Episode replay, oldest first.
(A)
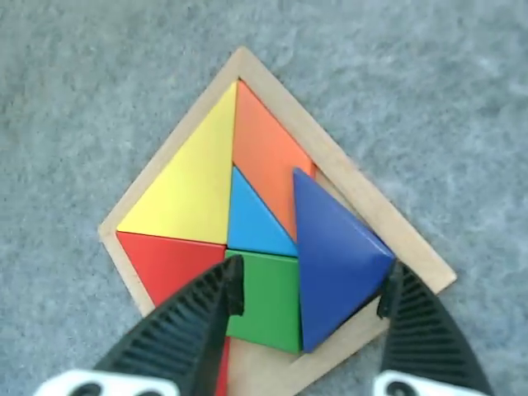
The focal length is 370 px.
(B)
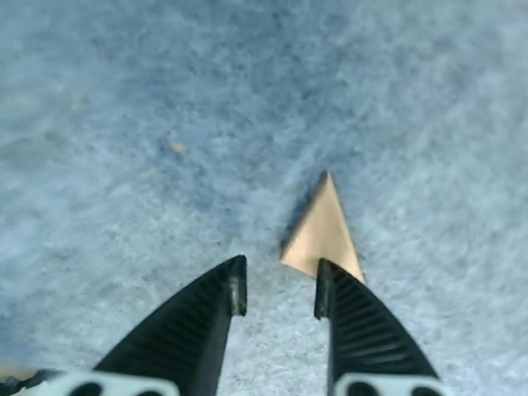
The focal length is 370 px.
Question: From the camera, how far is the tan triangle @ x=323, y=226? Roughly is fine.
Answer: 0.12 meters

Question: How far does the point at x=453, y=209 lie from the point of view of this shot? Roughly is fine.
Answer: 0.11 meters

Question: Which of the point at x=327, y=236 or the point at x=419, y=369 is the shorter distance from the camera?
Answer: the point at x=419, y=369

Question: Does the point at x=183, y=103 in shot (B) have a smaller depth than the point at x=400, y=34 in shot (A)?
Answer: yes

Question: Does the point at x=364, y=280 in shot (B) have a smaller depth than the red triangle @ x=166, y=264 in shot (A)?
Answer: yes

